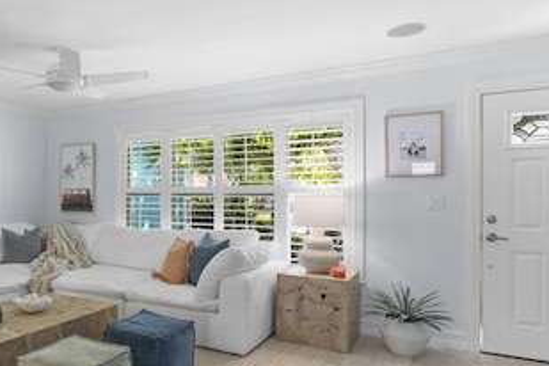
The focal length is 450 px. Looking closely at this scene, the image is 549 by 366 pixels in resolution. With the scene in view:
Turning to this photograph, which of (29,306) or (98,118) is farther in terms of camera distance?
(98,118)

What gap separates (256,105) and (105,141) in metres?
1.93

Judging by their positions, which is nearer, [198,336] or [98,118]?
[198,336]

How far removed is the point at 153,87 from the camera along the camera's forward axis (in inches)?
178

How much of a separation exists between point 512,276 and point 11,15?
394 cm

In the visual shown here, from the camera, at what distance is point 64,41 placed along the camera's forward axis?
10.0 ft

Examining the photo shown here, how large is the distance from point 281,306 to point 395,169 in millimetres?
1462

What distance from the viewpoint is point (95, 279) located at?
12.7 feet

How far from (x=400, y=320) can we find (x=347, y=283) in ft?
1.51

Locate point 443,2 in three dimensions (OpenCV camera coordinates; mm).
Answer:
(921, -1037, 2994)

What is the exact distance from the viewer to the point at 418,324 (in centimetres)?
365

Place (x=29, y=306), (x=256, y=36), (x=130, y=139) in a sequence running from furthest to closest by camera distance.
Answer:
(x=130, y=139)
(x=256, y=36)
(x=29, y=306)

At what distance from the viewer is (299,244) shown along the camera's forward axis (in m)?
4.38

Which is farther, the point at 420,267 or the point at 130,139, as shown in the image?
the point at 130,139

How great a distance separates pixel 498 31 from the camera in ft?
11.7

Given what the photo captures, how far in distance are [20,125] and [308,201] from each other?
3671 millimetres

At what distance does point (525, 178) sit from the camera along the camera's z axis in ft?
12.5

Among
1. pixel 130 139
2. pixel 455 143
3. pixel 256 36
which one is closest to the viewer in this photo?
pixel 256 36

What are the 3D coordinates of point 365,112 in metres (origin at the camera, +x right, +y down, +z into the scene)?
(0.71, -0.59, 4.21)

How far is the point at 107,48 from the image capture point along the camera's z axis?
3.27 m

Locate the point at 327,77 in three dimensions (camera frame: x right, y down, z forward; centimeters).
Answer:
(41, -93, 432)

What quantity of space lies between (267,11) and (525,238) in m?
2.50

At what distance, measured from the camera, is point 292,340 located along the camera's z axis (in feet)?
12.2
